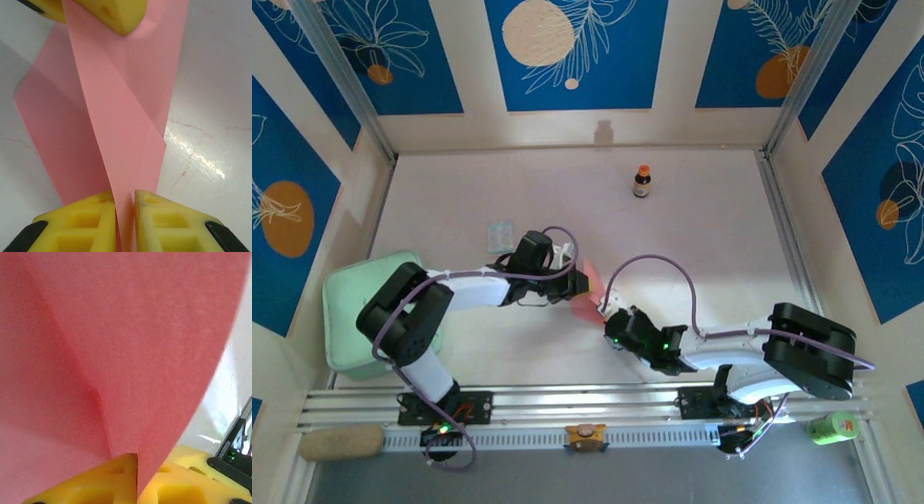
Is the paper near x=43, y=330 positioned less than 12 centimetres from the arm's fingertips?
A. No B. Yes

B

